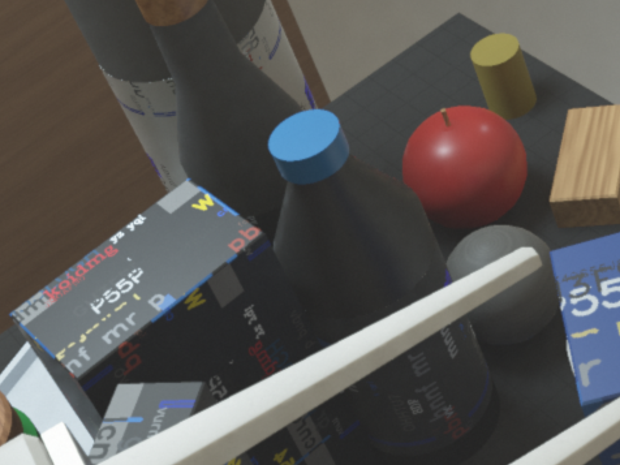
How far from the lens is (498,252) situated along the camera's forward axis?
78.2 centimetres

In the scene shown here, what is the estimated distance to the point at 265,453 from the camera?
0.730 m

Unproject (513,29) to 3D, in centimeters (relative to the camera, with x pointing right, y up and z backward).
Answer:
(28.2, 28.1, -235.7)

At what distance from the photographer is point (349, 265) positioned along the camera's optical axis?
0.692 metres

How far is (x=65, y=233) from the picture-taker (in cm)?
132.3

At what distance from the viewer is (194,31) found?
0.717 meters

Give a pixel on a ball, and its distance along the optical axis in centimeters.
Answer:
(517,302), 77.8 centimeters

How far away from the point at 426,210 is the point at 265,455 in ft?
0.613

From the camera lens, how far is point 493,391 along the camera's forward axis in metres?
0.780

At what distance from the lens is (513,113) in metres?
0.932

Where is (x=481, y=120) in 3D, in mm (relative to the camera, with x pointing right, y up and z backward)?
(86, 56, -854)

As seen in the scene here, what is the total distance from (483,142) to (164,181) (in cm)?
16.1

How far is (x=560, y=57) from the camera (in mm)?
2278

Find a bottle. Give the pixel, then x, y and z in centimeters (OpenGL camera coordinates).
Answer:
(366, 275), at (2.3, -1.7, -69.3)

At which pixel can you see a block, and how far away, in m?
(595, 166), 0.854 m
